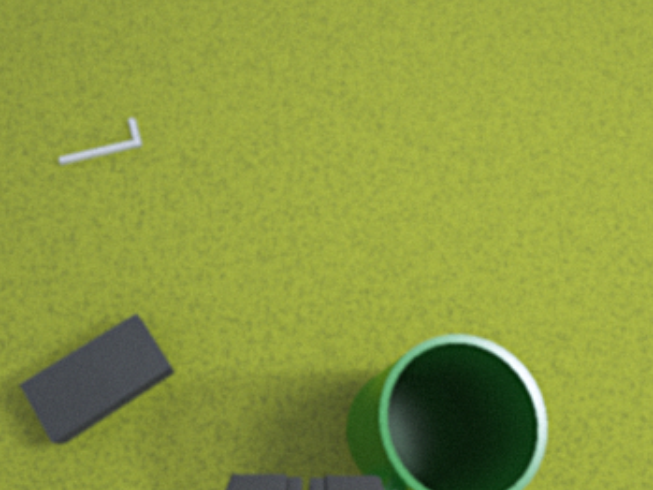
The mug at pixel x=449, y=425 lies at roughly 13.8 inches from the camera.
The distance between the lens and pixel x=296, y=337 is 14.3 inches.
The hex key at pixel x=109, y=148 and the block at pixel x=96, y=380 differ in depth, and the closer of them is the block.
From the lens, pixel x=279, y=238 is about 15.0 inches away.
From the lens, pixel x=328, y=270 is about 14.9 inches away.
Relative to pixel x=14, y=380, pixel x=463, y=43 is further back by 4.2 inches.
